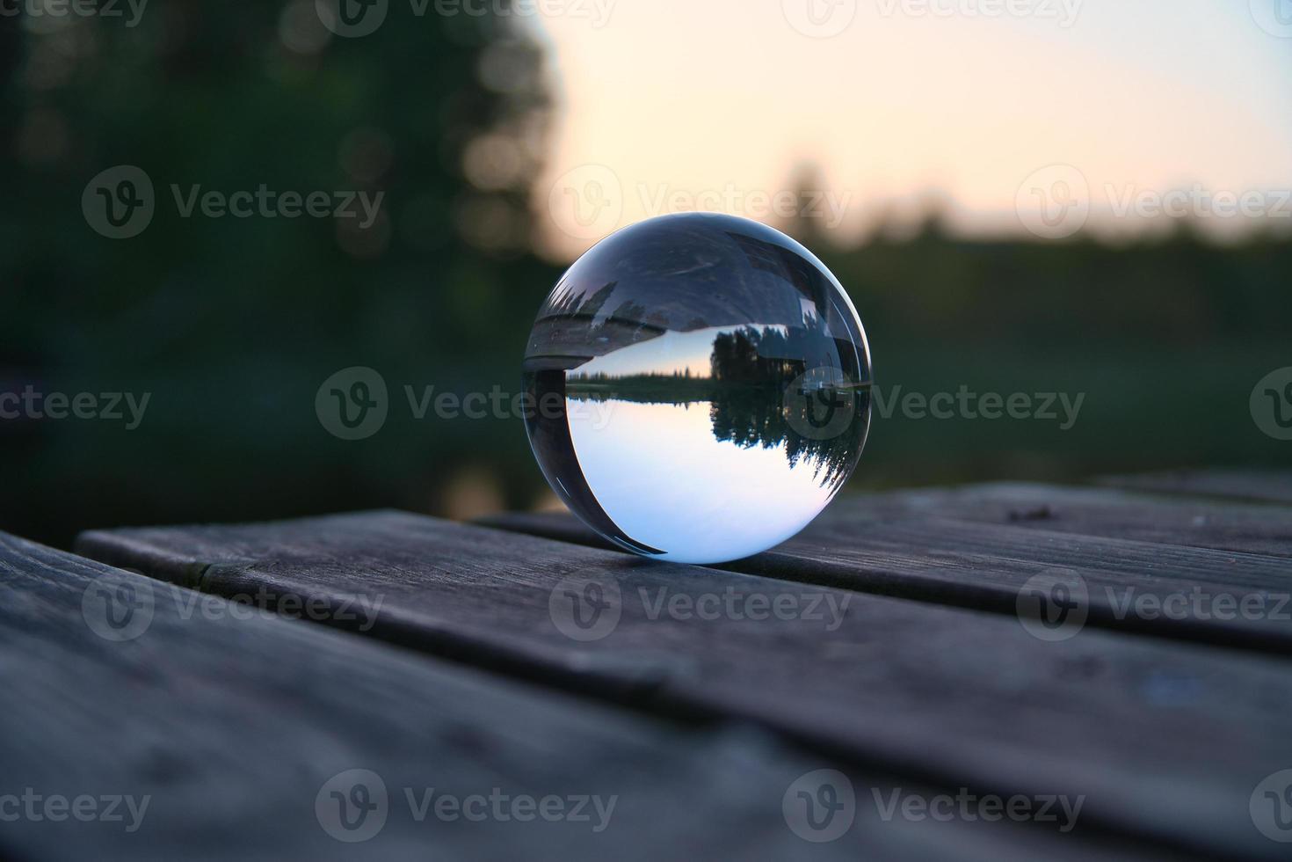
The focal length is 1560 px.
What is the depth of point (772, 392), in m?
0.349
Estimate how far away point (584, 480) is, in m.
0.360
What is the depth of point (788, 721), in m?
0.254
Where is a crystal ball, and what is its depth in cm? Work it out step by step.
Pixel: (698, 387)
Endpoints: (613, 542), (783, 234)
Size in pixels = √((783 − 613)² + (542 − 234)²) = 352 px
Actual size ≈ 8.0 cm
Depth = focal length × actual size ÷ size in pixels = 1560 × 8.0 ÷ 352 = 35.5 cm
